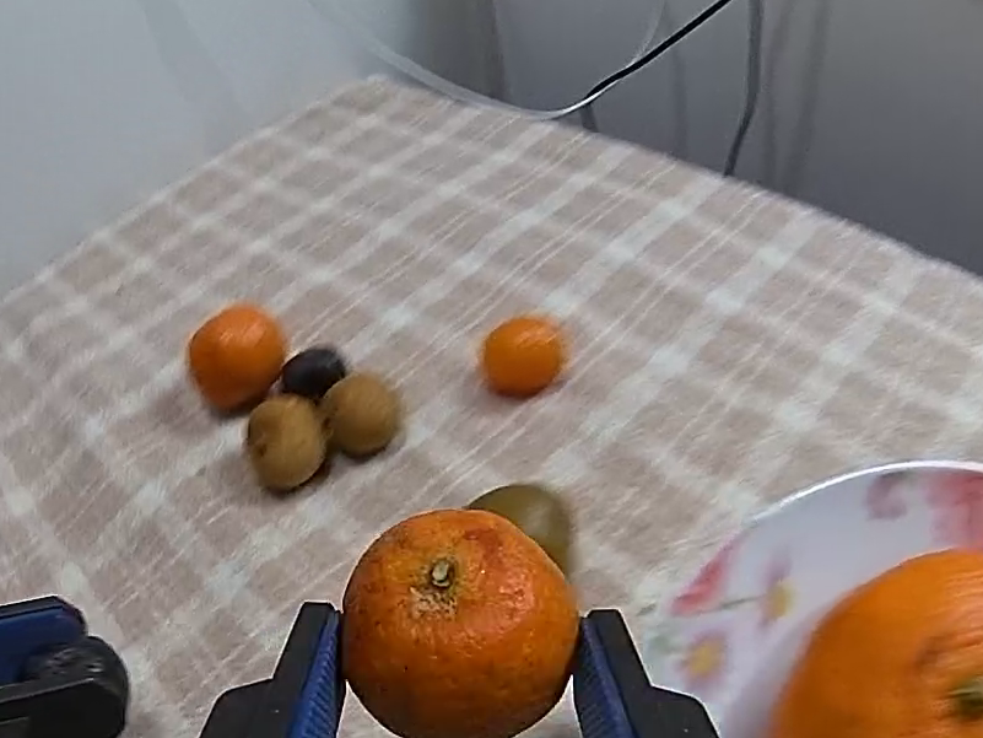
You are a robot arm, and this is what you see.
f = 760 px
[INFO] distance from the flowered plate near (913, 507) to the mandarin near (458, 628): 132mm
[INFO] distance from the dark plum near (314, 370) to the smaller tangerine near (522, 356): 70mm
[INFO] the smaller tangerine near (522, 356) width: 30mm
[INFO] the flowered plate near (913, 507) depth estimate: 166mm
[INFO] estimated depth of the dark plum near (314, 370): 254mm
